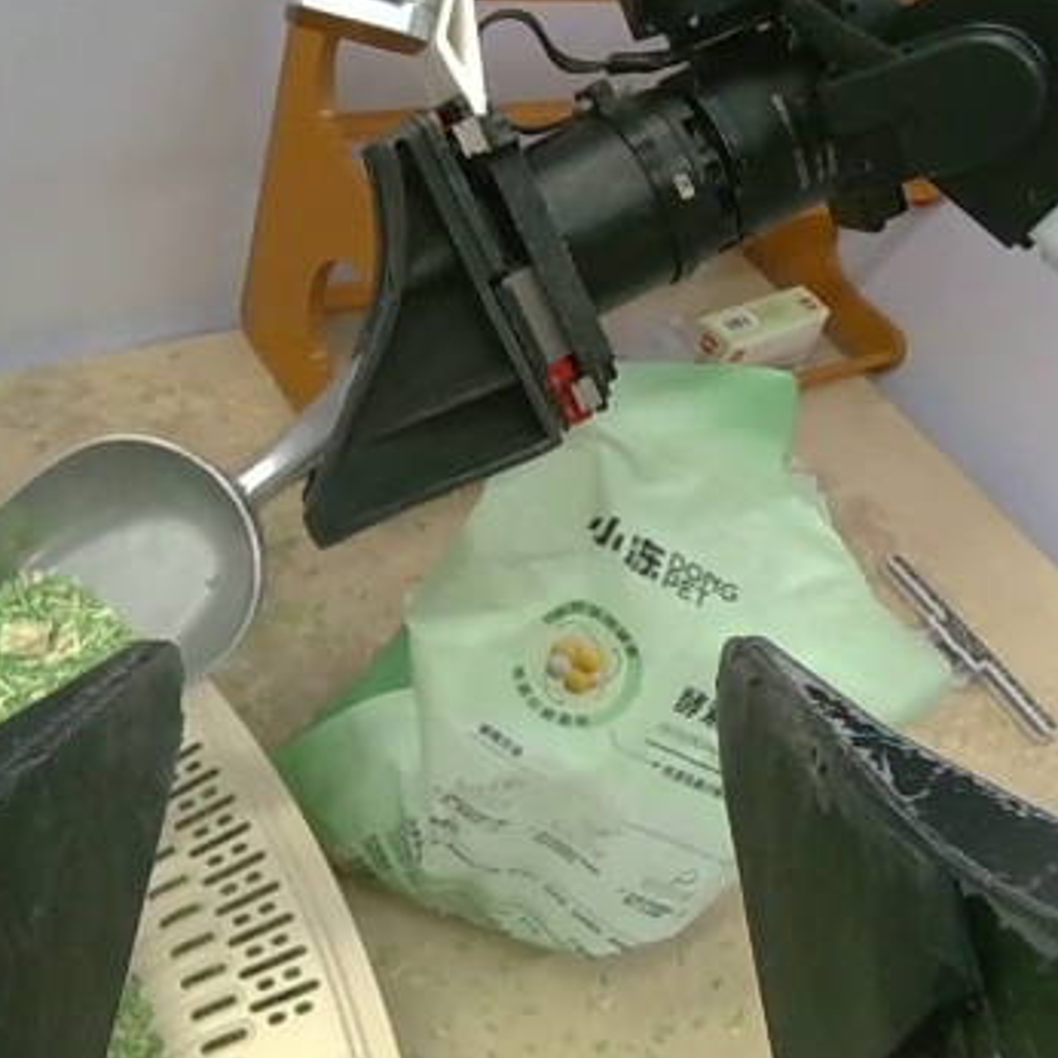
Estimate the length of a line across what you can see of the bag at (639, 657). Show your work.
Actual span ≈ 24.3 cm
Edges: (388, 884), (817, 497)
Span in pixels = √((817 − 388)² + (884 − 497)²) = 578 px
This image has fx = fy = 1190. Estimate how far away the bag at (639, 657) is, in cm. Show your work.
Depth = focal length × actual span / span in pixels = 1190 × 24.3 / 578 = 50.0 cm
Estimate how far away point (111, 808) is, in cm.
11.9
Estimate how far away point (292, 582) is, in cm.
66.5
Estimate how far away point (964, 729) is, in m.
0.72
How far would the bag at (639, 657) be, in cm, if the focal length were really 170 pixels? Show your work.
Depth = focal length × actual span / span in pixels = 170 × 24.3 / 578 = 7.1 cm
